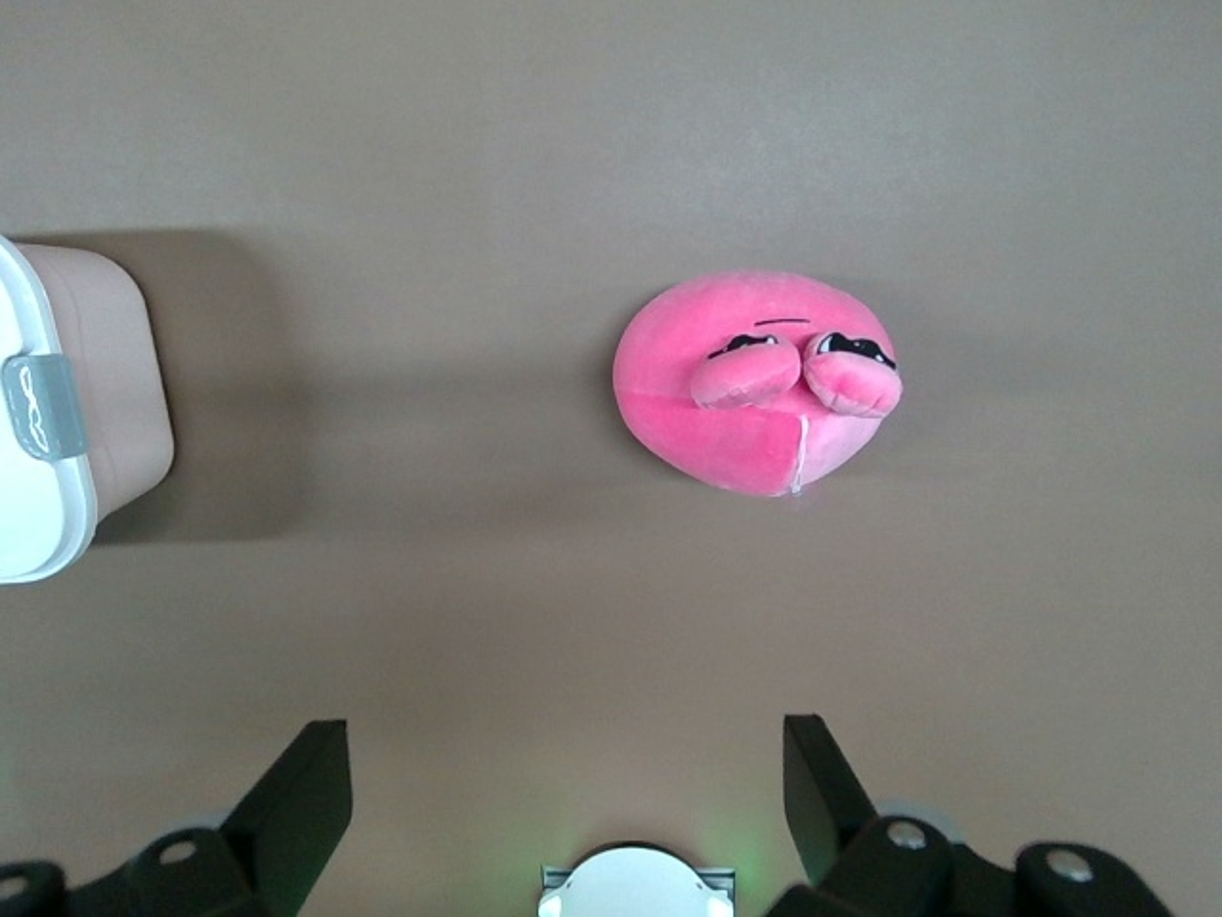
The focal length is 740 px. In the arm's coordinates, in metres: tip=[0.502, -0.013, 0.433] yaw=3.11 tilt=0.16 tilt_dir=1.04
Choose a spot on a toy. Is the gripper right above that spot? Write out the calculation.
Toy: at (753, 383)
Spot straight below the gripper: (634, 417)
Offset right in the picture ≈ 0.067 m
Offset up in the picture ≈ 0.039 m
Picture right, in the arm's axes = (cos(yaw), sin(yaw)) = (cos(3.11), sin(3.11)) = (-1.000, 0.032)
Picture up, in the arm's axes = (-sin(yaw), cos(yaw)) = (-0.032, -1.000)
Move = offset right × picture right + offset up × picture up = 0.067 × (-1.000, 0.032) + 0.039 × (-0.032, -1.000) = (-0.068, -0.037) m
New position = tip + move = (0.502, -0.013) + (-0.068, -0.037) = (0.434, -0.050) m
Distance to move = √((-0.068)² + (-0.037)²) = 0.077 m
Lined up (within 0.02 m)? 0.077 ≥ 0.02, so no
